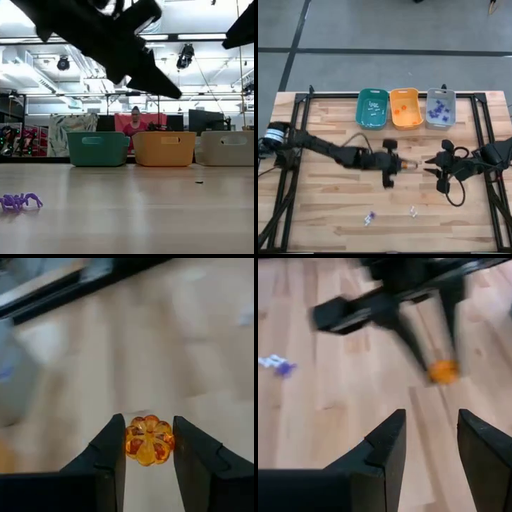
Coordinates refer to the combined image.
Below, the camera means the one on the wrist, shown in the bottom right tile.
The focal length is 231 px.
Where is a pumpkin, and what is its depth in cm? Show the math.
Pixel: (442, 369)
Endpoints: (428, 372), (458, 372)
Size in the image = 458 - 428 = 30 px
Physical size ≈ 2.6 cm
Distance from the camera = focal length * physical size / size in the image = 231 * 2.6 / 30 = 20.0 cm
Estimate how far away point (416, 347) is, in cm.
19.5
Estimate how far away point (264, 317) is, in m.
0.41
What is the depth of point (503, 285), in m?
0.48
